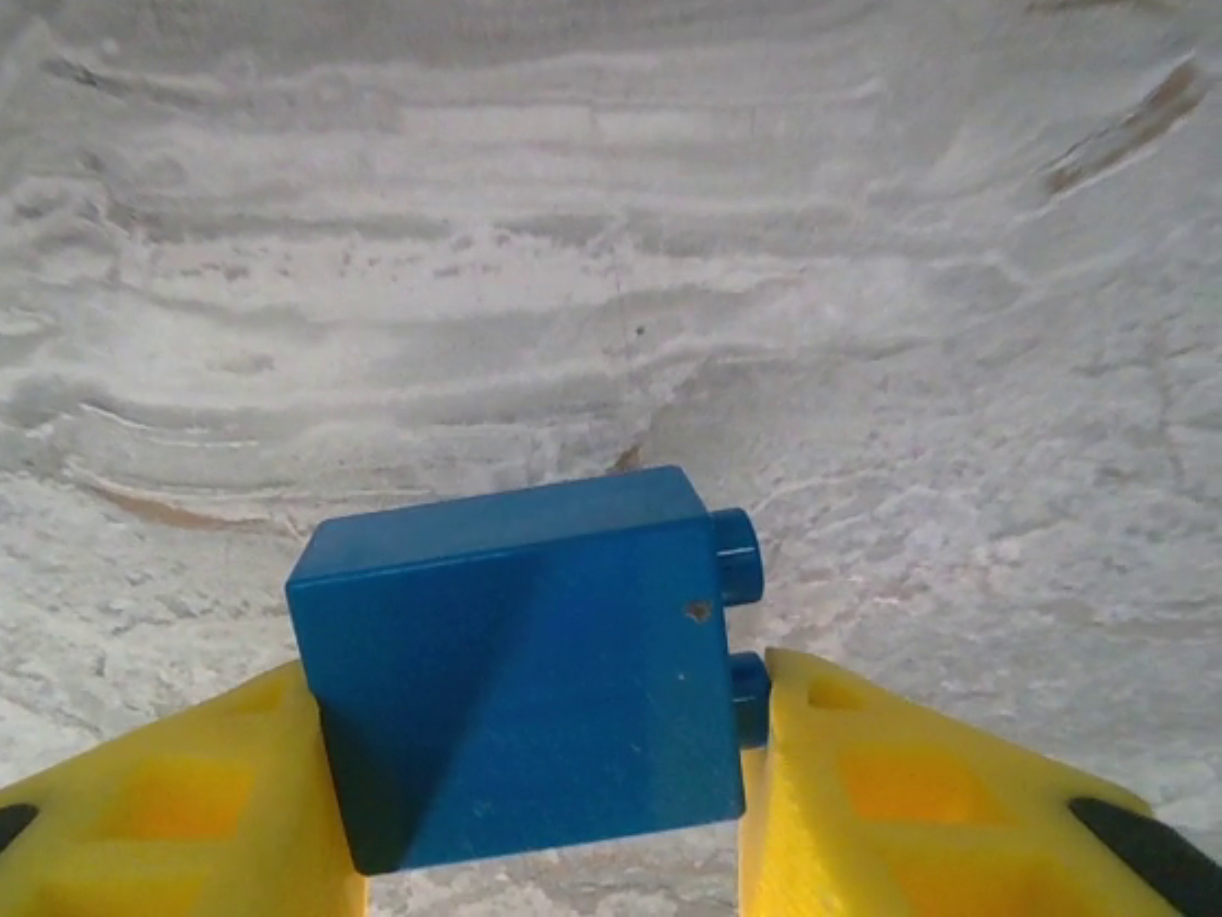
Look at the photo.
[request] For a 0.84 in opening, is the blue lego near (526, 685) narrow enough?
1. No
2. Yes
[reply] 1
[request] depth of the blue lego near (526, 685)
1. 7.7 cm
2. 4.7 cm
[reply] 1
